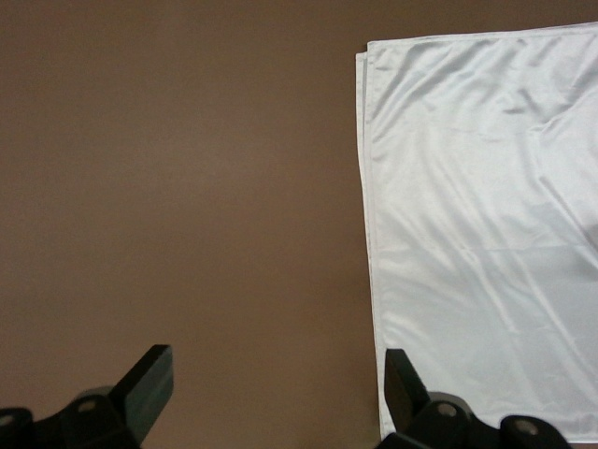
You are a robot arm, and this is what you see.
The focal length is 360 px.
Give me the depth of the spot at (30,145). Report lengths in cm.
61.4
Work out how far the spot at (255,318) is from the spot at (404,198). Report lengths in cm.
32.7
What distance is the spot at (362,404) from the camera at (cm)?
64.6
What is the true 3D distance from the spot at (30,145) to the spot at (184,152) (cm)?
26.8
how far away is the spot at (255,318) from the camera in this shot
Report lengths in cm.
63.4
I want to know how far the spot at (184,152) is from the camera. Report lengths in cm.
60.7
